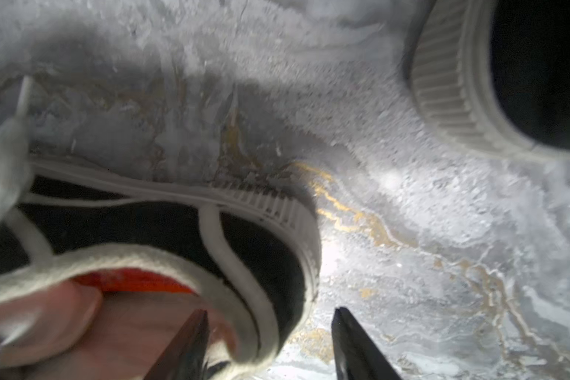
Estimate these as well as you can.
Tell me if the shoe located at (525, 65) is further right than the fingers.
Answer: Yes.
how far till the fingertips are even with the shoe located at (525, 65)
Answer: The forward distance from the fingertips along the tool axis to the shoe located at (525, 65) is 1.9 centimetres.
